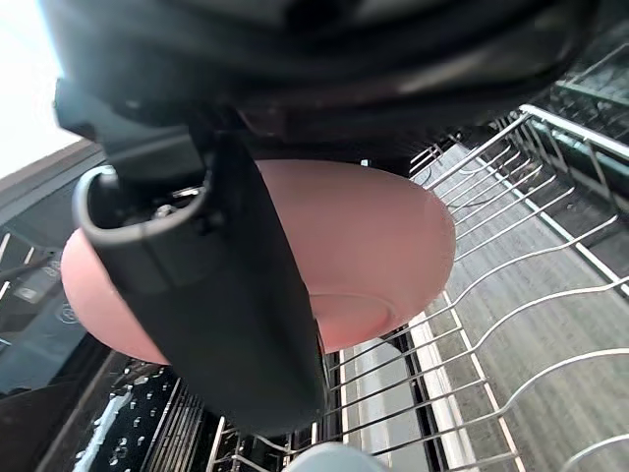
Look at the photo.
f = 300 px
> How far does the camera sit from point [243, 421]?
Close to 8 centimeters.
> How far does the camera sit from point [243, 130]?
Close to 6 centimeters.
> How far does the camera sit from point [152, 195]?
Close to 5 centimeters.
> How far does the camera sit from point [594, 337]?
Close to 50 centimeters.
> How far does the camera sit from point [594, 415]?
Close to 45 centimeters.
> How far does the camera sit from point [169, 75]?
Close to 4 centimeters.
